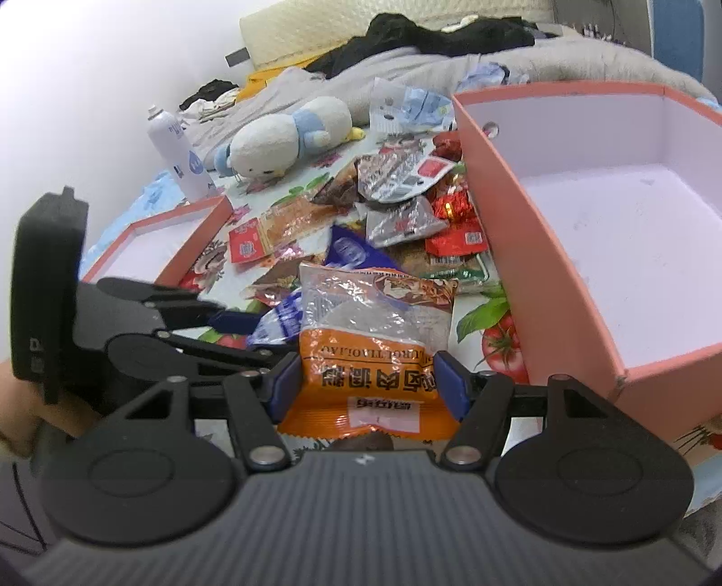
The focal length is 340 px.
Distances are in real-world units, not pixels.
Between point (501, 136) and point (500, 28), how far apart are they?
61.3 cm

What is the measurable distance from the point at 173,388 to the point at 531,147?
0.40 metres

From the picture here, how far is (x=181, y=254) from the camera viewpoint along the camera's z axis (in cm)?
41.4

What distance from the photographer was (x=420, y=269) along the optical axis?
283 mm

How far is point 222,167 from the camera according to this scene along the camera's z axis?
0.55 meters

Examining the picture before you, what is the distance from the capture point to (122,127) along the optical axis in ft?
4.01

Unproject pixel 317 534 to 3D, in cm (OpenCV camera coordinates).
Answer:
(-0.7, 3.7, 3.7)

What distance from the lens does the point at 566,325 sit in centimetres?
11.4

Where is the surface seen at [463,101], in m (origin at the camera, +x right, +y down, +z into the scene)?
(0.104, -0.191, 0.312)

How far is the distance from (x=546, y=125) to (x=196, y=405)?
1.328ft

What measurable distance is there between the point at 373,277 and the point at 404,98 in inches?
20.81

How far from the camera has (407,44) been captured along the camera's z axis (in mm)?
747

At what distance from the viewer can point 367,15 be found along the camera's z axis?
1411 mm

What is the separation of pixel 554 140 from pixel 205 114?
1883 mm

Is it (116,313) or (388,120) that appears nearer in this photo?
(116,313)

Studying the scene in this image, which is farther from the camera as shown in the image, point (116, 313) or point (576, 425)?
point (116, 313)

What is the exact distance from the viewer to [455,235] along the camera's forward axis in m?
0.30

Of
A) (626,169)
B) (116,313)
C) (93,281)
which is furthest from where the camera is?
(93,281)

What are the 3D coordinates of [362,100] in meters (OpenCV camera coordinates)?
(-0.007, -0.347, 0.582)

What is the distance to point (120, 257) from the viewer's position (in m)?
0.56

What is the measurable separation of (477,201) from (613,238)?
142mm

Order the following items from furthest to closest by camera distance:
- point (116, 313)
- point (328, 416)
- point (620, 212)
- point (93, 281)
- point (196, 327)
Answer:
point (93, 281)
point (620, 212)
point (196, 327)
point (116, 313)
point (328, 416)

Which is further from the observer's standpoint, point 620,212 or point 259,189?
point 259,189
